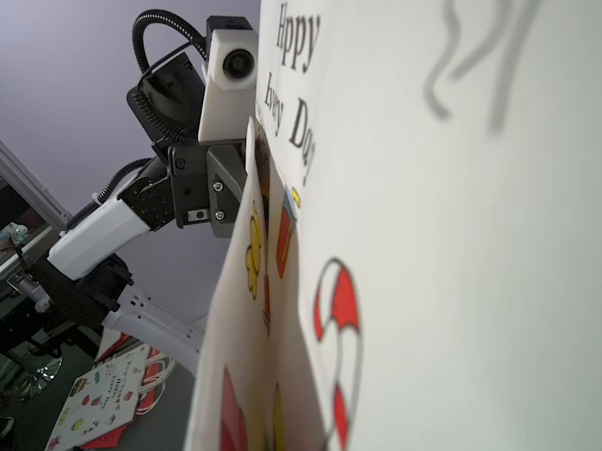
How far would I have to move to get from point x=36, y=148 to point x=102, y=447 in a straight line, in cm? Leave out the unit.
=> 64.0
How far would I have to move to get from point x=83, y=107 to point x=209, y=70 in a straight line, in cm? Leave out the unit.
=> 59.9
How far would I have to move to get from point x=344, y=418 to point x=84, y=401 in a straight line, in cm? Leave out the unit.
=> 105.5
Which of point x=84, y=401 and point x=344, y=418 is at the greater distance from the camera?
=> point x=84, y=401
Is the distance from the camera to point x=36, y=148 greater than the distance to point x=209, y=70? (Y/N)
=> Y
What depth would a depth sensor at the camera report for point x=102, y=447, in cm? Leave out the unit.
=> 72.2
Distance of point x=83, y=107 from the lens, in cm? Leave out the unit.
=> 62.3
How far does the camera sit from point x=113, y=450, in cm? Leave out the unit.
=> 70.2
